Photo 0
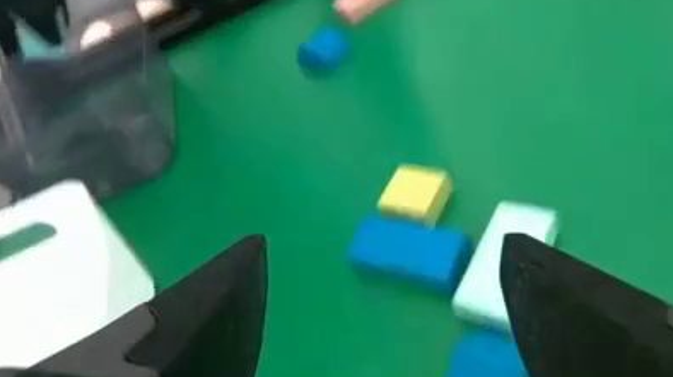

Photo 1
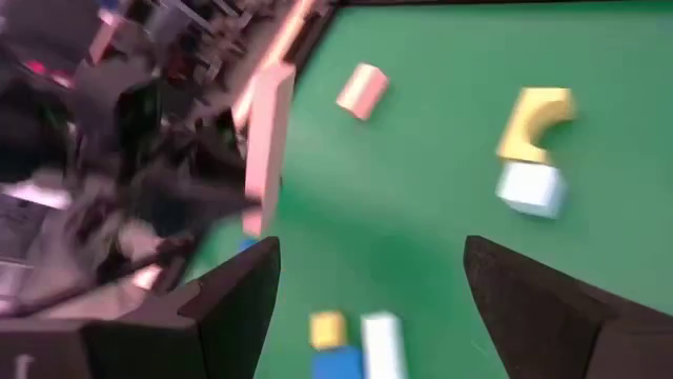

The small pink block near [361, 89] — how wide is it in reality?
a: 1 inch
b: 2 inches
b
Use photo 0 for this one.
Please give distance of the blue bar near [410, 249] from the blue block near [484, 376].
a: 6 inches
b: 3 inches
b
